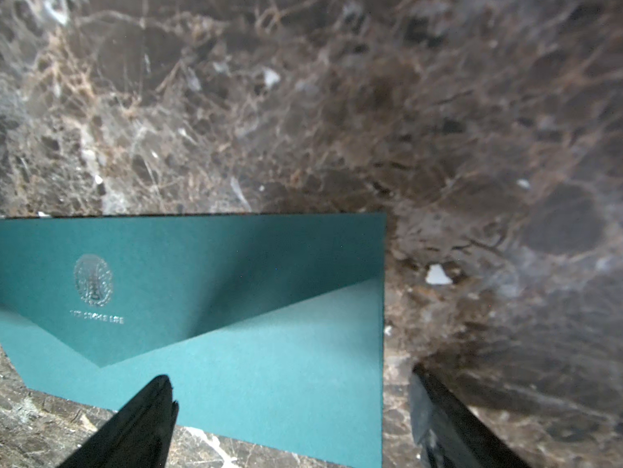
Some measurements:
Query: Tell me how far into the scene the envelope at pixel column 235, row 304 sits, measured from the camera.
Options: 6 in | 3 in | 4 in | 2 in
Result: 4 in
Query: Where does the envelope at pixel column 235, row 304 sit, left or right, with respect to the gripper?
Options: left | right
Result: left
